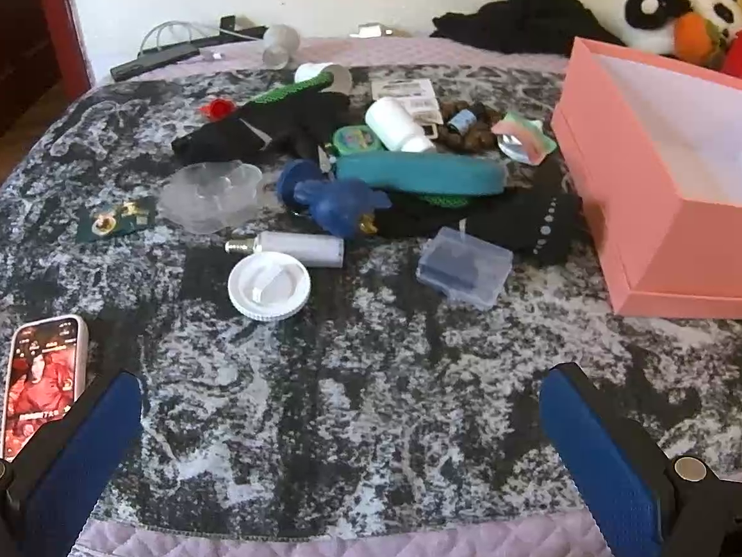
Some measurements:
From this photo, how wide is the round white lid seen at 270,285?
Approx. 0.064 m

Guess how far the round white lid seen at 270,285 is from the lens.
Approx. 0.326 m

